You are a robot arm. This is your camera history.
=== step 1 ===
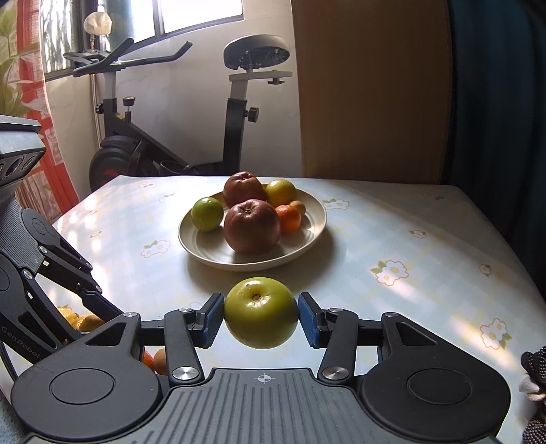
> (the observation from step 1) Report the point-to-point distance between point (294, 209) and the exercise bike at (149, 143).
83.9 cm
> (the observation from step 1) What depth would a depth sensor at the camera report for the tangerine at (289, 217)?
31.5 cm
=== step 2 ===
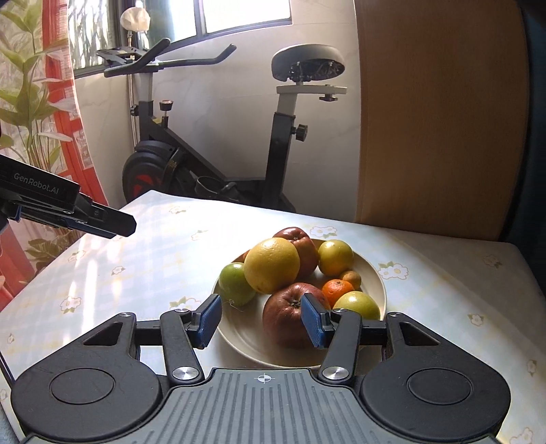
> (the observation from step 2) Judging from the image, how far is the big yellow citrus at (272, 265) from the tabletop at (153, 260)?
23.7 cm
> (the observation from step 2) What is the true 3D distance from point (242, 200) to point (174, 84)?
73.2 cm
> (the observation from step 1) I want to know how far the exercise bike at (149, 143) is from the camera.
90.5 cm
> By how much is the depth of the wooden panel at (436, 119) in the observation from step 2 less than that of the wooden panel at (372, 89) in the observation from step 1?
9.0 cm
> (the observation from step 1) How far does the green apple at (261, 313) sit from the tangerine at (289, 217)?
20.4 cm
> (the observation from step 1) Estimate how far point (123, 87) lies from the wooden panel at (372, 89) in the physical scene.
125.8 cm
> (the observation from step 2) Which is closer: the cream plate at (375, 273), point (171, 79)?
the cream plate at (375, 273)
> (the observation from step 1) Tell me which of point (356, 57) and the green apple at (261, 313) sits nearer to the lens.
the green apple at (261, 313)
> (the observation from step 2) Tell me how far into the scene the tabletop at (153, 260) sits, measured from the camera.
38.9 cm
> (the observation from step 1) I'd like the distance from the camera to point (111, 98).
80.3 cm
